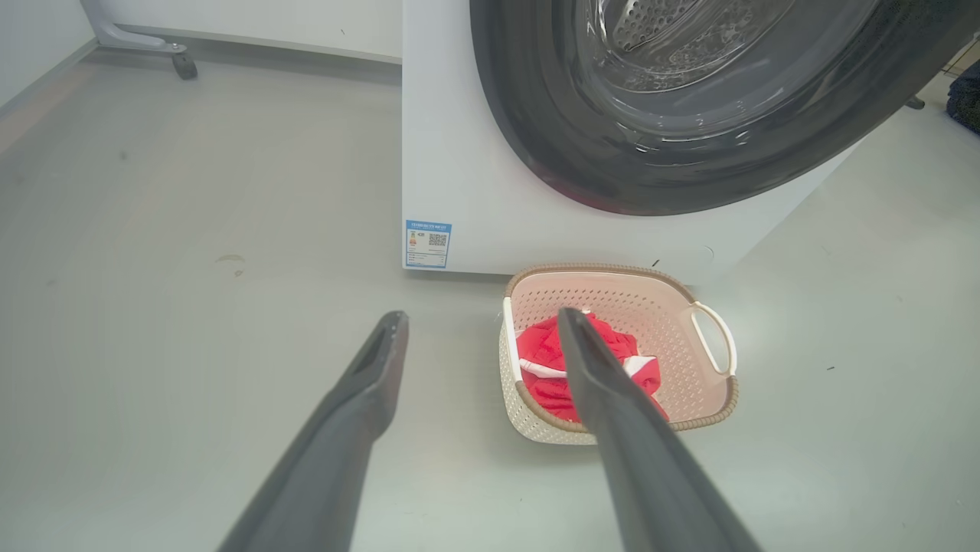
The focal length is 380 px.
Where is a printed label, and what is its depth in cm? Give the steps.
Pixel: (426, 234)
Edges: (406, 243), (448, 246)
Size in the image = √((448 − 406)² + (246 − 243)²) = 42 px
Actual size ≈ 6.5 cm
Distance = focal length × actual size ÷ size in the image = 380 × 6.5 ÷ 42 = 58.8 cm
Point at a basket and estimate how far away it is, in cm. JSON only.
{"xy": [634, 297], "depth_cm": 58.9}
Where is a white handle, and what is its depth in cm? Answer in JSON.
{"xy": [702, 307], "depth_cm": 52.4}
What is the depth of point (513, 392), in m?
0.462
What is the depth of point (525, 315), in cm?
59.4
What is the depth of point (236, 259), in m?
0.615
